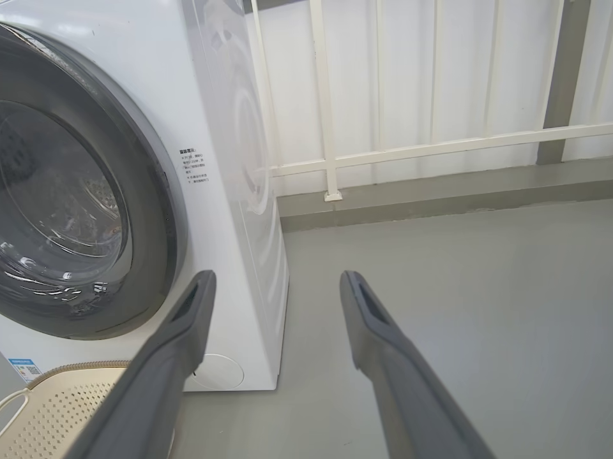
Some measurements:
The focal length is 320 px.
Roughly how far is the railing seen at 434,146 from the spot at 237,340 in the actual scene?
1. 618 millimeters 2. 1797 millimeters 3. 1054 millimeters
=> 3
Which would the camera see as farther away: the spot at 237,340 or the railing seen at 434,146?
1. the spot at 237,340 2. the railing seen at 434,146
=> 2
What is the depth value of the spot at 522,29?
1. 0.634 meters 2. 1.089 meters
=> 2
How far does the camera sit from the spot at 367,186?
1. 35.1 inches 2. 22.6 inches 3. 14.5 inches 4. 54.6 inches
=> 4
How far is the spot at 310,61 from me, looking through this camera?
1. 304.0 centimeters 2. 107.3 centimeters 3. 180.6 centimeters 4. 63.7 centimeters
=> 2
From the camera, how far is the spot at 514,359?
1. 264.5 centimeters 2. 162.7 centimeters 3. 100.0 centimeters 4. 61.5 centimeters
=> 4
